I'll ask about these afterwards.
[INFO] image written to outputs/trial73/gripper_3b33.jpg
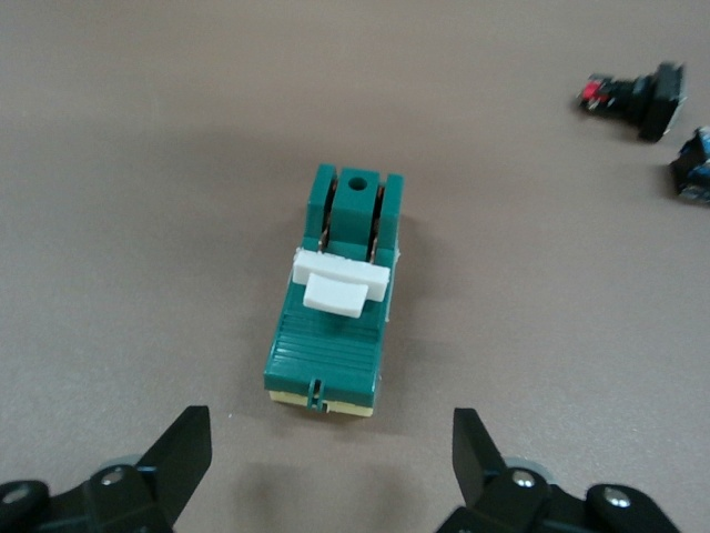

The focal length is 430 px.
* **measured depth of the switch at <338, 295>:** 16.2 cm.
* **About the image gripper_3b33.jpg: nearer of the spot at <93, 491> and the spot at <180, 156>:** The spot at <93, 491>.
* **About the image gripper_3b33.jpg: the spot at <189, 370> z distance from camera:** 18.9 cm.
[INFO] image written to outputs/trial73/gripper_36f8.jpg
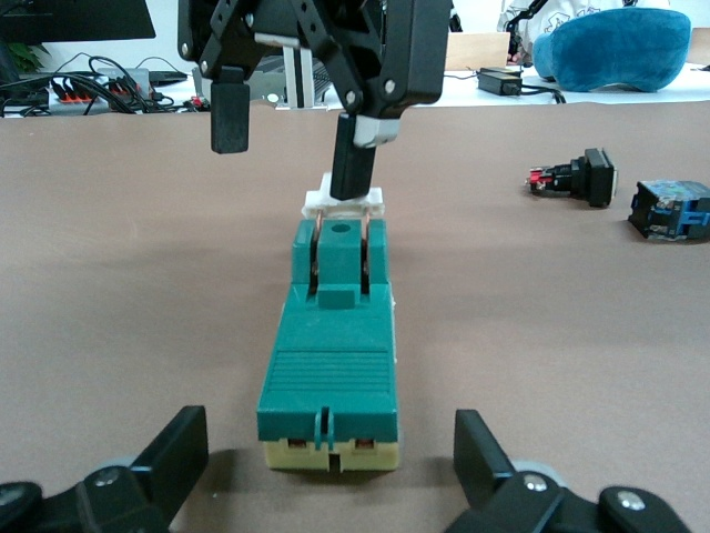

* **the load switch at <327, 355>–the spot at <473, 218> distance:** 20.8 cm.
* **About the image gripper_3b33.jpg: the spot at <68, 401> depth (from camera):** 17.9 cm.
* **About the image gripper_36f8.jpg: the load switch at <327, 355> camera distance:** 14.5 cm.
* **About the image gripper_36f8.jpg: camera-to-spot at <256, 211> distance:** 33.4 cm.
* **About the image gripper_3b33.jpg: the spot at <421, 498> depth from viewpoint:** 16.4 cm.
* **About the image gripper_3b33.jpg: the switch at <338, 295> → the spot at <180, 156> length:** 17.2 cm.
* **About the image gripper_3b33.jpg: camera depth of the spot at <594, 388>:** 19.4 cm.
